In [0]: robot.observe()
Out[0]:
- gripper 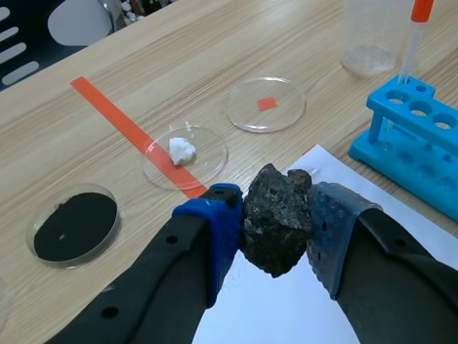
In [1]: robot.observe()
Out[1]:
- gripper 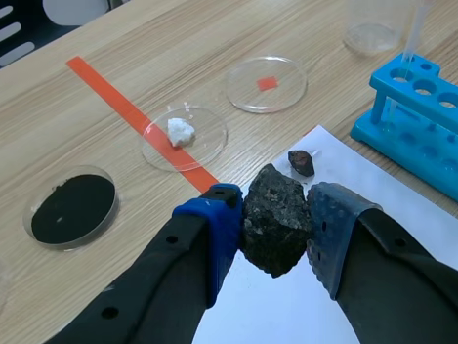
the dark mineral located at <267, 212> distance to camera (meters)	0.114
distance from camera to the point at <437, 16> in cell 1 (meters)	0.482
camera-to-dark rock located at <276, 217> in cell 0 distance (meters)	0.113
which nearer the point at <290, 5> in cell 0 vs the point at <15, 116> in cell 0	point at <15, 116> in cell 0
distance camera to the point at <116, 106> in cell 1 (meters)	0.454
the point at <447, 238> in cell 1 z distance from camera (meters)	0.297
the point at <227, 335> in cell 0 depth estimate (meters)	0.282
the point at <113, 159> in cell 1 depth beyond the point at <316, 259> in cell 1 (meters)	0.282
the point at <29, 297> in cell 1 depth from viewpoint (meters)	0.315
